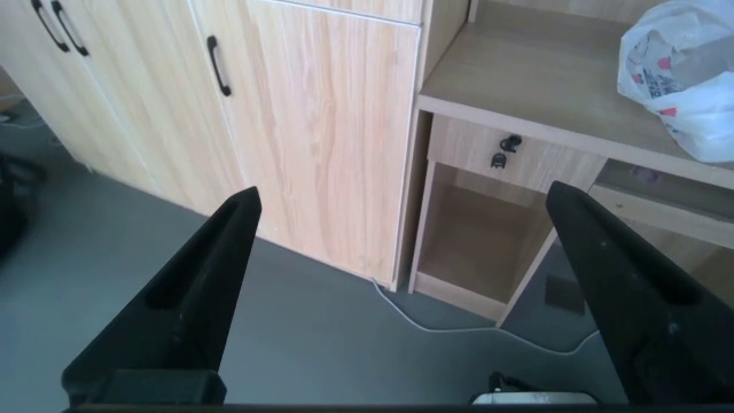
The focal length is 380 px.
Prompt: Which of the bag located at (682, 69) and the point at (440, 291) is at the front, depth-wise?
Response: The bag located at (682, 69) sits closer.

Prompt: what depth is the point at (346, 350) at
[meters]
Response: It's roughly 1.032 m from the lens.

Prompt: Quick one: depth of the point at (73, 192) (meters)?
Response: Roughly 1.350 m.

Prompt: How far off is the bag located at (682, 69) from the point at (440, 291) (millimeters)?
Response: Looks like 721 mm.

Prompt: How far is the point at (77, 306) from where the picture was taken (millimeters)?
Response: 1096 mm from the camera.

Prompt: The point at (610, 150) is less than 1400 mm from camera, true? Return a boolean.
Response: true

